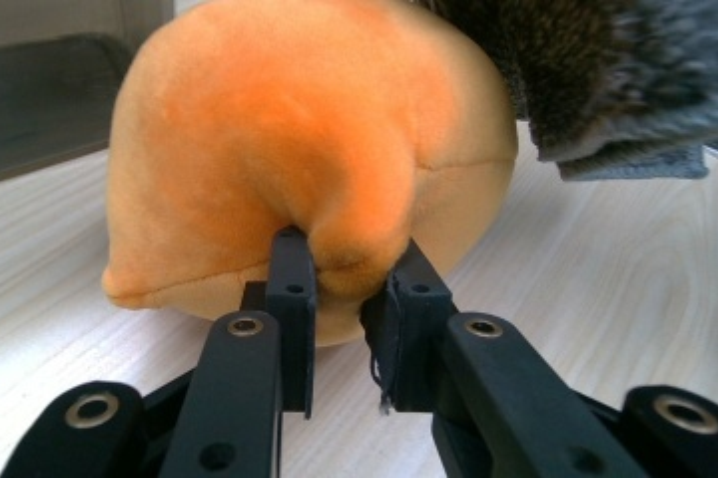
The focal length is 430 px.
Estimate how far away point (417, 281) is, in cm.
8.3
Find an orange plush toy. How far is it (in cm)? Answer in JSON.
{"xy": [314, 114], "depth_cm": 9.0}
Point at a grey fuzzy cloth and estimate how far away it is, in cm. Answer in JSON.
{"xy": [611, 64], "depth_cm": 11.4}
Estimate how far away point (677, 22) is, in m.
0.103
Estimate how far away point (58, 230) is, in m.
0.196
